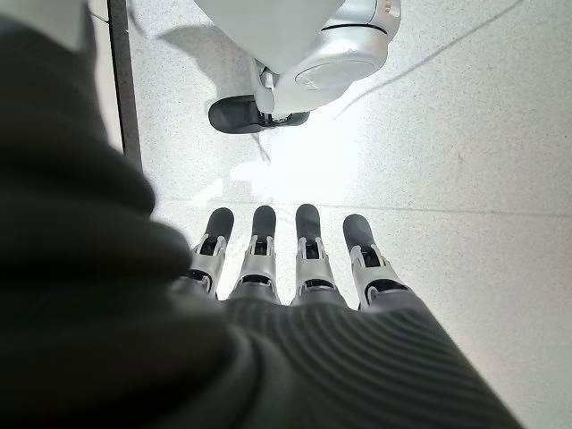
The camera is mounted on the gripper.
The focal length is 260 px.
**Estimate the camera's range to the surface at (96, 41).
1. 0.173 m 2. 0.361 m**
2

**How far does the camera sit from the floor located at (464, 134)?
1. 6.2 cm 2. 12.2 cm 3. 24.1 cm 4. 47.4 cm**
4

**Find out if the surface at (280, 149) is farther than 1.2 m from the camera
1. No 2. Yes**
1

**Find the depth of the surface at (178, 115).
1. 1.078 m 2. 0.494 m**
2

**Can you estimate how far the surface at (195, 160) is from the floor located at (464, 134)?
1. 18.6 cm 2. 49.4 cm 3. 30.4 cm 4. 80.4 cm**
2

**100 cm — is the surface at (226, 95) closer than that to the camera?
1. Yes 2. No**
1

